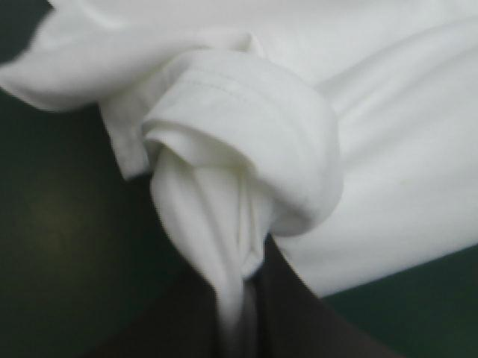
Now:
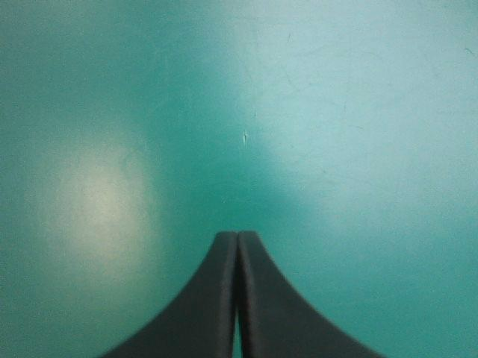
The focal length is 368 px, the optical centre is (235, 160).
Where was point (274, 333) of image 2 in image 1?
on the gripper
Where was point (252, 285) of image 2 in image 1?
on the gripper
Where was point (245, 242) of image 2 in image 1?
on the gripper
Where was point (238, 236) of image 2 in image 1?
on the gripper
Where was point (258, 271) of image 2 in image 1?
on the gripper
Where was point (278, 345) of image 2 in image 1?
on the gripper
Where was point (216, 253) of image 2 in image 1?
on the gripper
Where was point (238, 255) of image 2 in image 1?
on the gripper
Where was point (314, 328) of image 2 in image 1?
on the gripper
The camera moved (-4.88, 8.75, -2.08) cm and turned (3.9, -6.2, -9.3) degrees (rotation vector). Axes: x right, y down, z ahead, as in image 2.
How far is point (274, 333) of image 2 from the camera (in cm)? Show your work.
Match in image 1: it moves with the camera, so can't triangulate
Estimated depth: about 6.5 cm
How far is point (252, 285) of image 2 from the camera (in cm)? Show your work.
Match in image 1: it moves with the camera, so can't triangulate
Estimated depth: about 8.4 cm
